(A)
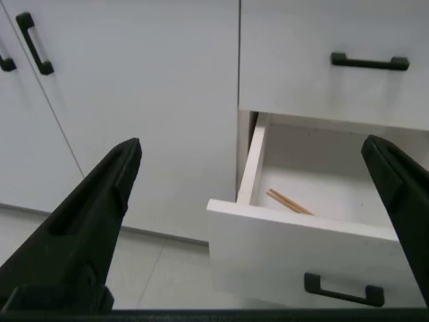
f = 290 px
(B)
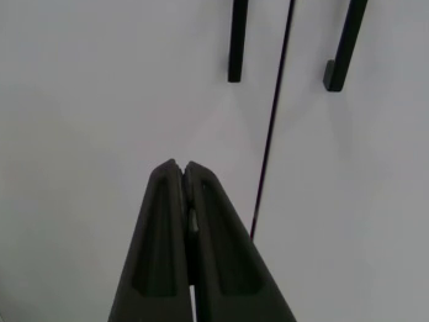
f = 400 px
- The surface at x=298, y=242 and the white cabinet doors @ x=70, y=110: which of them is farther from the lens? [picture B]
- The surface at x=298, y=242
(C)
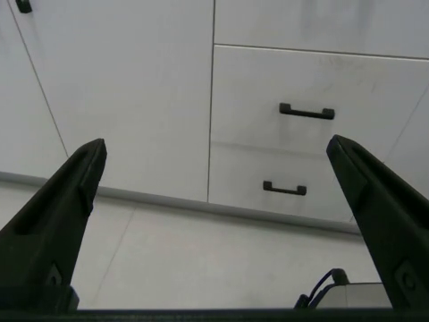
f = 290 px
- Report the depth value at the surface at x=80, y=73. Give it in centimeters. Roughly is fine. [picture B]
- 36 cm
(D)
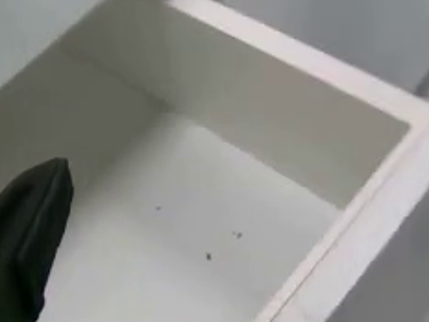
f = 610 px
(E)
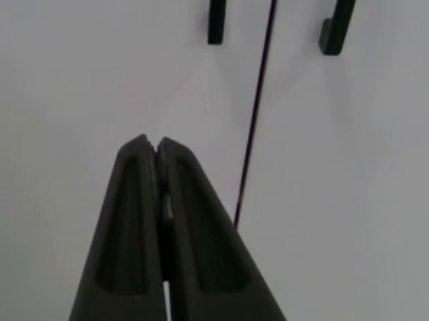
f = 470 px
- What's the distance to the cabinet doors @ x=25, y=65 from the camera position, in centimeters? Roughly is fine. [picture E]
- 37 cm
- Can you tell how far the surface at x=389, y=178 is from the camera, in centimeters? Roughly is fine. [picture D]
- 26 cm
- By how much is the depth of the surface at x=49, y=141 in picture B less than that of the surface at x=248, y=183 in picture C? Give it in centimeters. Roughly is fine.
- 31 cm
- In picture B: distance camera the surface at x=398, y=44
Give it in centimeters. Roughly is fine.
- 35 cm
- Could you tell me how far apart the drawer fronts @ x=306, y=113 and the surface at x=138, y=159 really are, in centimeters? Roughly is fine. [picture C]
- 40 cm
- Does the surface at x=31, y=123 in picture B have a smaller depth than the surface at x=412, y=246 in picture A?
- No
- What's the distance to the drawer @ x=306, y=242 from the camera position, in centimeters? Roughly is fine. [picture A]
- 34 cm
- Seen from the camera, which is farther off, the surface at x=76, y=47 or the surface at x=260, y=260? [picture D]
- The surface at x=76, y=47
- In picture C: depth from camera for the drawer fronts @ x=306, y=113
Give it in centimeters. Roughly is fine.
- 56 cm
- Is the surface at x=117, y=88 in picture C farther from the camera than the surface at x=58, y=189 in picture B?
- Yes
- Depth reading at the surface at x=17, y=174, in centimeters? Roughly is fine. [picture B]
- 43 cm
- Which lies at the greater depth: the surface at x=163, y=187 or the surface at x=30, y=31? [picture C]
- The surface at x=163, y=187
